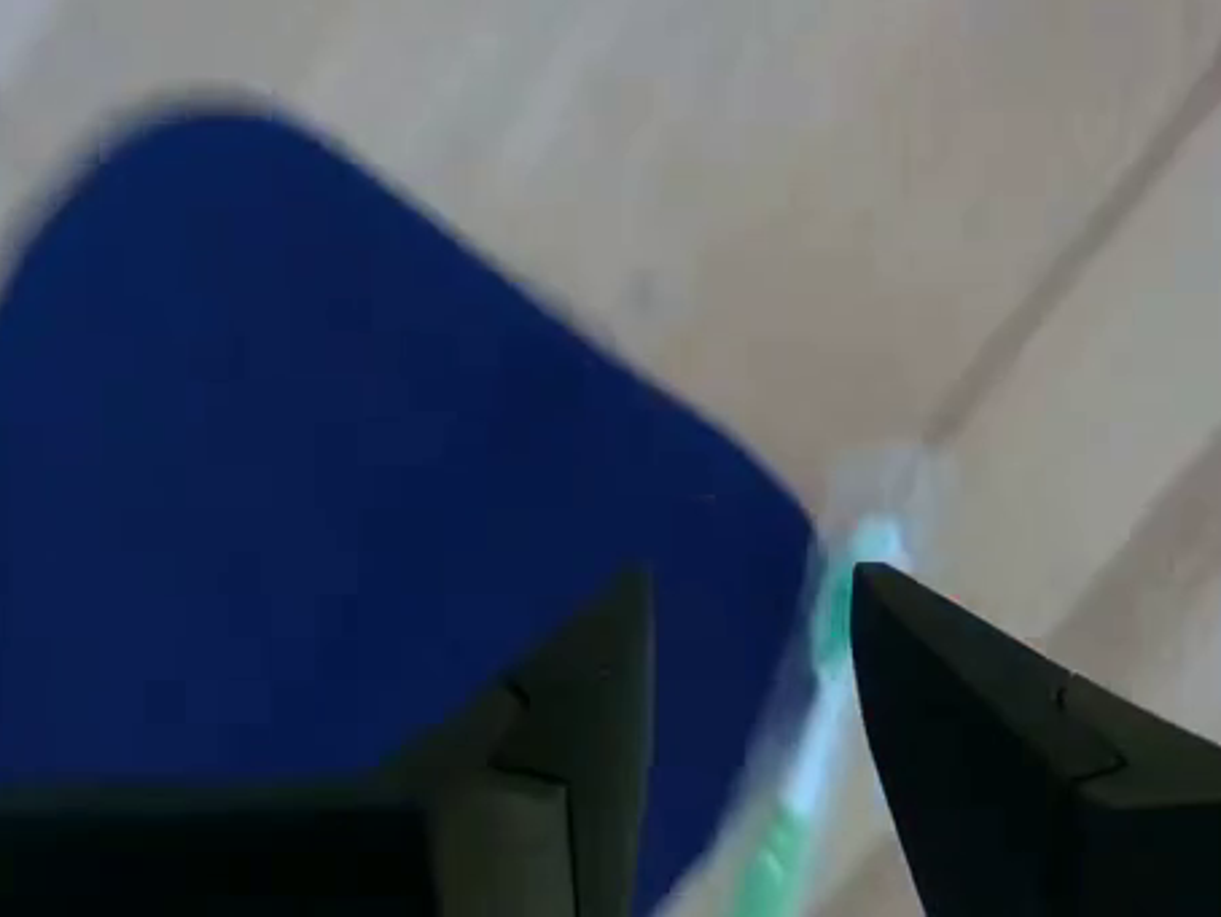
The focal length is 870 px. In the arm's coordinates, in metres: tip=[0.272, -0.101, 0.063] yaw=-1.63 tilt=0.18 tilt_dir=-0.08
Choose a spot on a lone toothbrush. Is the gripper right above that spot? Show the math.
Lone toothbrush: at (818, 724)
Where the gripper would land: (715, 479)
Offset right in the image ≈ 0.022 m
Offset up in the image ≈ -0.054 m
Image right, in the arm's axes = (cos(yaw), sin(yaw)) = (cos(-1.63), sin(-1.63)) = (-0.059, -0.998)
Image up, in the arm's axes = (-sin(yaw), cos(yaw)) = (0.998, -0.059)
Move = offset right × image right + offset up × image up = 0.022 × (-0.059, -0.998) + (-0.054) × (0.998, -0.059) = (-0.055, -0.019) m
Goal = tip + move = (0.272, -0.101) + (-0.055, -0.019) = (0.217, -0.120) m
Distance to move = √((-0.055)² + (-0.019)²) = 0.058 m
Lined up (within 0.02 m)? 0.058 ≥ 0.02, so no
